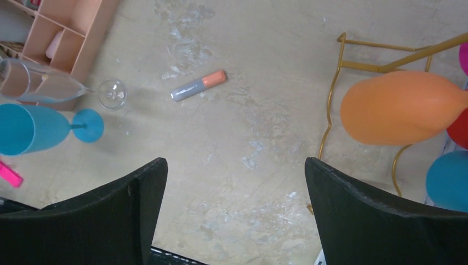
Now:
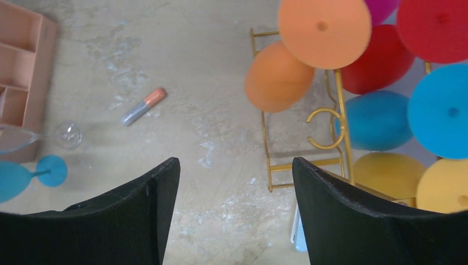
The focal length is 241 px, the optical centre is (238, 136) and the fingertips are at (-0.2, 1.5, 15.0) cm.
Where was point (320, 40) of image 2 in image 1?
out of view
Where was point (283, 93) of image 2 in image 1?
[404, 135]
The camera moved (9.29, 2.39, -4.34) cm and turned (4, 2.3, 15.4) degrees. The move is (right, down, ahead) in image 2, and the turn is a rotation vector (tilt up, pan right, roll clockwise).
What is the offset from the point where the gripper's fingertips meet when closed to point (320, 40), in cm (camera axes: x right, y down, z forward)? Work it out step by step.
In image 1: out of view, so can't triangulate
Depth by eye ≈ 18.4 cm
Right of the camera ≈ 6.4 cm
Down from the camera ≈ -7.4 cm
From the fingertips = (right, down, depth) - fingertips = (6.4, -7.4, 18.4) - (-0.2, 1.5, 15.0) = (6.6, -8.9, 3.4) cm
Would closing now pinch that exact spot? no
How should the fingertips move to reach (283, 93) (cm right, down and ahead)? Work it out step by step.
In image 1: (404, 135)
Lens distortion: small
Corrected for the turn = (404, 135) rotated by (-4, -2.3, -15.4) degrees = (386, 110)
Parallax in x = 386 - 283 = 103 px
Pixels from centre = 386 - 238 = 148 px
Depth = (focal length · move right - pixels from centre · move ahead) / parallax = (241 · 9.29 - 148 · (-4.34)) / 103 = (2238.89 - (-642.32)) / 103 = 2881.21 / 103 = 28.0 cm
Right of the camera = (x - centre x) · depth / focal length = (283 - 238) · 28.0 / 241 = 5.2 cm
Down from the camera = (y - centre y) · depth / focal length = (93 - 136) · 28.0 / 241 = -5.0 cm
From the fingertips = (right, down, depth) - fingertips = (5.2, -5.0, 28.0) - (-0.2, 1.5, 15.0) = (5.4, -6.5, 13.0) cm
Would closing now pinch that exact spot? no
